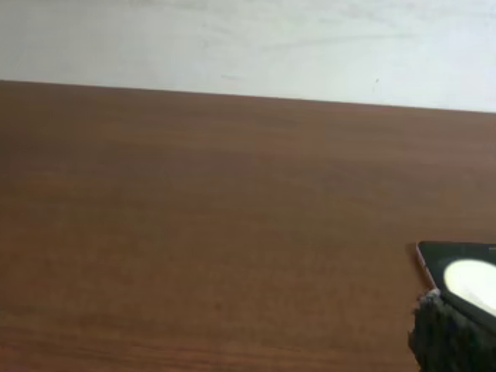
claw tip to the phone distance: 317 mm.
